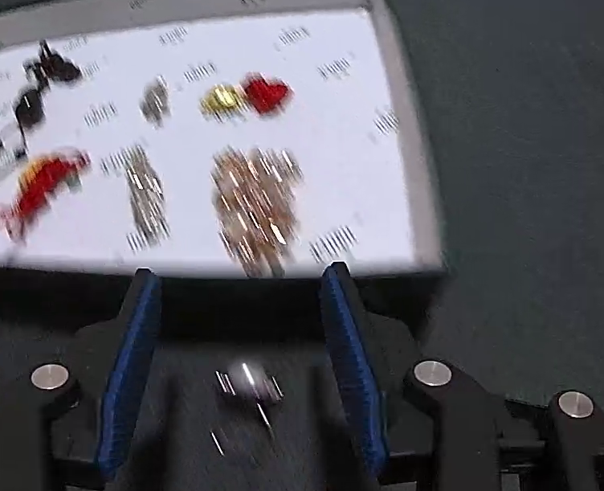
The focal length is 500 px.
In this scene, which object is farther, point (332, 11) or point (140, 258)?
point (332, 11)

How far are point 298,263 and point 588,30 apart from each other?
0.251 metres

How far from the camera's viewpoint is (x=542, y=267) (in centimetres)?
17.1

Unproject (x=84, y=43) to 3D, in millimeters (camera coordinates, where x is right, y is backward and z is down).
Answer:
(-142, -281, -130)

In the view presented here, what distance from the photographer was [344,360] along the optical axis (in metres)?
0.098

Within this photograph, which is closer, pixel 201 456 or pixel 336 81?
pixel 201 456

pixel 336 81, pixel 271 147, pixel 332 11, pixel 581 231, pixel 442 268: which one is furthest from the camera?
pixel 332 11

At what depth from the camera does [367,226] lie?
18.6cm

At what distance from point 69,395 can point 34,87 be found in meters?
0.250

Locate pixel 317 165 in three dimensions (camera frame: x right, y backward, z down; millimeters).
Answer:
(7, -205, -34)

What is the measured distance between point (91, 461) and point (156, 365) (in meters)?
0.097

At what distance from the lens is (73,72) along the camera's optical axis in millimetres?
253

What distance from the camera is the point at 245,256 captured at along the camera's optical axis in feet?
0.592

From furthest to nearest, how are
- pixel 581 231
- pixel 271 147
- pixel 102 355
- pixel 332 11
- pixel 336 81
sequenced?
pixel 332 11 > pixel 336 81 > pixel 271 147 > pixel 581 231 > pixel 102 355

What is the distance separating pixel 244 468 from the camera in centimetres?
14.0

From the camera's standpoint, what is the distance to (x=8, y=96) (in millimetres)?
255

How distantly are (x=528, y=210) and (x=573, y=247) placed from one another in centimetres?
2.4

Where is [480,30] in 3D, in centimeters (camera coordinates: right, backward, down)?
(11.2, -26.4, -12.4)

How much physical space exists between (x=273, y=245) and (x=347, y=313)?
78mm

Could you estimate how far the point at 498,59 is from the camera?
0.245 meters

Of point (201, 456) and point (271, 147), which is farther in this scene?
point (271, 147)

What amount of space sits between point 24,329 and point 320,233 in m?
0.120

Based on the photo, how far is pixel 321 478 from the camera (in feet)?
0.448
